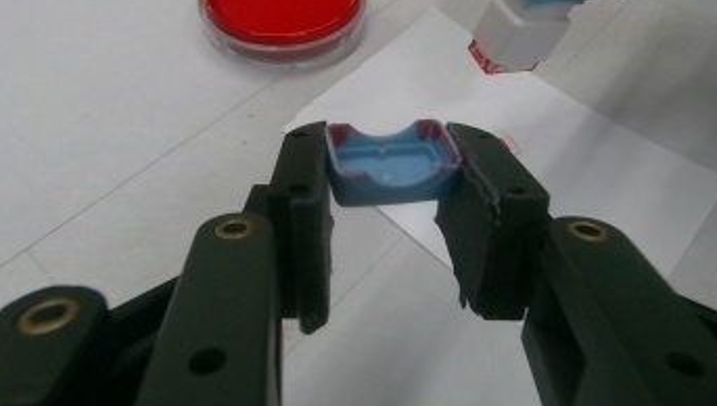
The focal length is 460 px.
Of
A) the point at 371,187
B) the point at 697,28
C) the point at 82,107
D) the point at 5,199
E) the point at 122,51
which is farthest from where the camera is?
the point at 697,28

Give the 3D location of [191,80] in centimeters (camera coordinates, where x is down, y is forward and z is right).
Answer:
(-5.5, 20.3, -7.5)

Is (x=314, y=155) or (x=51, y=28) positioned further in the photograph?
(x=51, y=28)

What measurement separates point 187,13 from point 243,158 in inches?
3.96

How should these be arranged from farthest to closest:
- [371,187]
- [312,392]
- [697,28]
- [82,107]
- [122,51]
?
[697,28] > [122,51] > [82,107] > [312,392] > [371,187]

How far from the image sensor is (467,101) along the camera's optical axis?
0.661 ft

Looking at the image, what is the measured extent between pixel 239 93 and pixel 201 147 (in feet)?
0.108

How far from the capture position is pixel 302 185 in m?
0.075

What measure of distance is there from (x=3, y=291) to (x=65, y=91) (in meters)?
0.093

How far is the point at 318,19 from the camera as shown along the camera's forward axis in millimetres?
209

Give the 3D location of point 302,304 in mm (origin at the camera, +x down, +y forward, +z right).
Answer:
(18, 78, -10)

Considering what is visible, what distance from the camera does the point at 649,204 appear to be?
0.176 metres

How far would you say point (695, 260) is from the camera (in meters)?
0.164

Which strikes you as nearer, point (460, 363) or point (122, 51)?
point (460, 363)

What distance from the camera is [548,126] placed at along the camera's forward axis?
0.196 m

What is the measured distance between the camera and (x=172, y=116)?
192 mm

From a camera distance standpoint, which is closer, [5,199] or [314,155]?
[314,155]

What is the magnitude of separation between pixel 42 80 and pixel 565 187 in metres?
0.229

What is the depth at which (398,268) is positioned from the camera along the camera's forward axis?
158 mm

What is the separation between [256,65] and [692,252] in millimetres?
194

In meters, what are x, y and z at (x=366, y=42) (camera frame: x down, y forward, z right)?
(-0.078, 0.222, 0.004)

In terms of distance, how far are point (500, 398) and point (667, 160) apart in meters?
0.126

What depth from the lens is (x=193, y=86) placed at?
0.660ft
